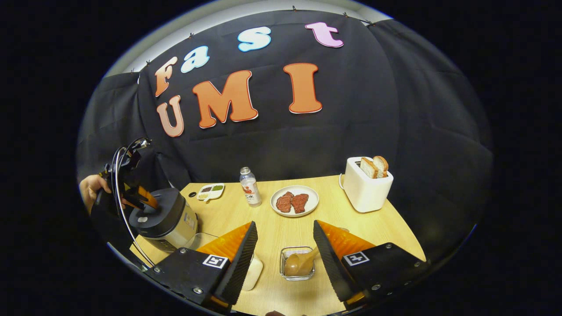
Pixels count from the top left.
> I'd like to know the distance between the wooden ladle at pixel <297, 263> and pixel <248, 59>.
About 35.7 in apart.
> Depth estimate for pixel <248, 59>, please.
About 20.9 in from the camera.
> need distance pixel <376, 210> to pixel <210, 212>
Around 27.4 in, point to point.
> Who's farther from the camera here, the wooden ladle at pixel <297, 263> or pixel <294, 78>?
Pixel <294, 78> is deeper.
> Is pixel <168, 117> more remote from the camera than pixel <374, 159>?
Yes
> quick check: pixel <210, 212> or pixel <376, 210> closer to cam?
pixel <376, 210>
